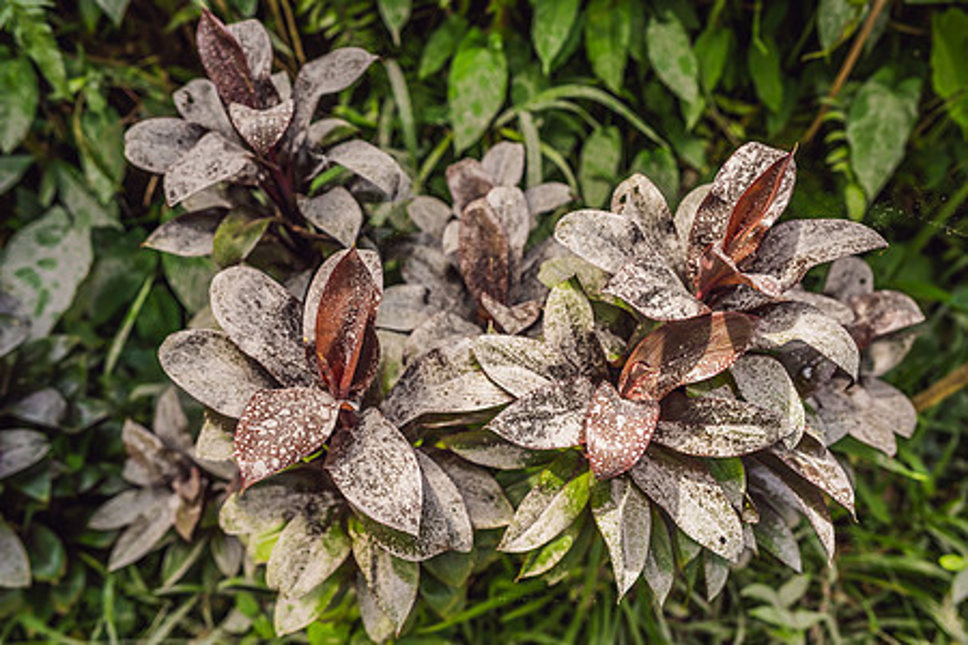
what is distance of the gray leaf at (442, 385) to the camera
About 0.690 m.

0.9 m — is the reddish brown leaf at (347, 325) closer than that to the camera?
Yes.

